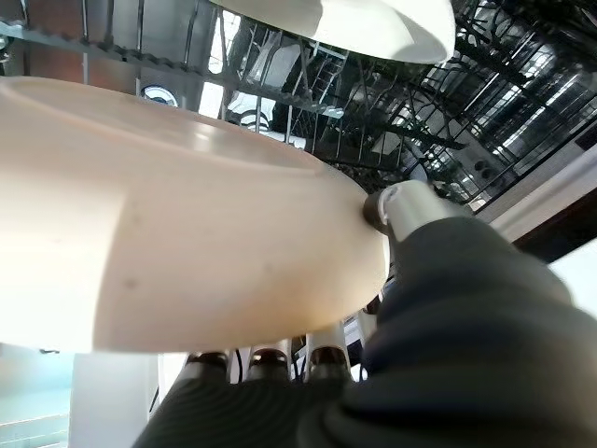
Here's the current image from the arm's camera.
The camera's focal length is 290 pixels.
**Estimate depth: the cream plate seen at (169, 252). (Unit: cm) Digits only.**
7.3

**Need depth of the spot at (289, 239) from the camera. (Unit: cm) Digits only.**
8.8

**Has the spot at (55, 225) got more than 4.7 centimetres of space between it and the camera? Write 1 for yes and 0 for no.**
1

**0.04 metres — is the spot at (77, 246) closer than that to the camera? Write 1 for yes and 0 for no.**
0

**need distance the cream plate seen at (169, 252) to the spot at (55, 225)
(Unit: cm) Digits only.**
2.5

